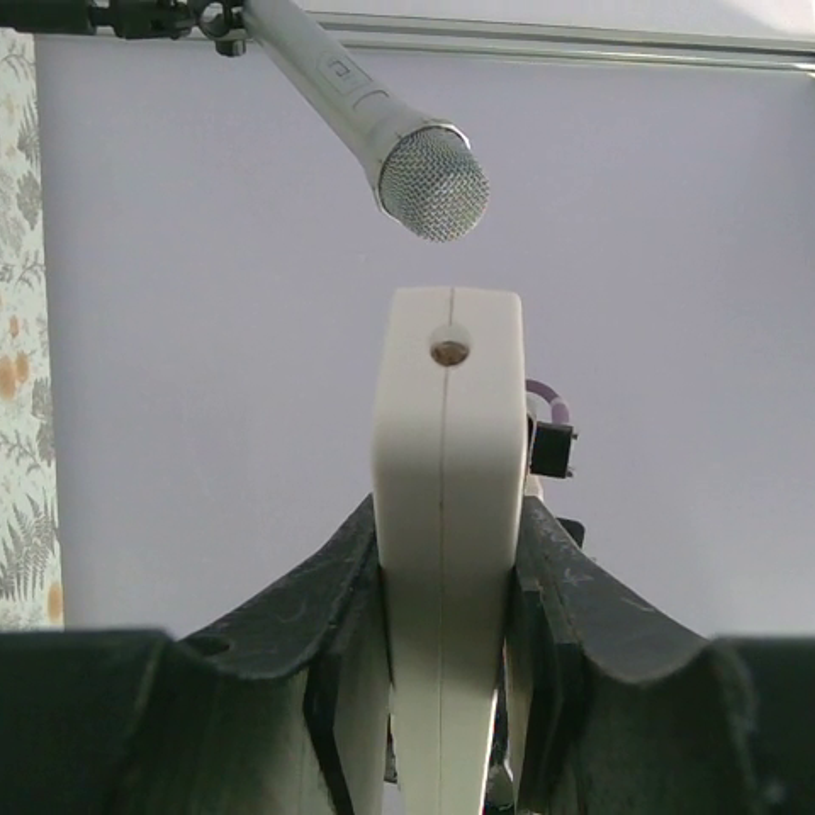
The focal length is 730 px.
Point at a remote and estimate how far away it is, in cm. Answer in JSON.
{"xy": [449, 493], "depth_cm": 9.8}
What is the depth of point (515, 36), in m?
0.845
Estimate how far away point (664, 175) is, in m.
0.901
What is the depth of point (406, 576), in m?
0.107
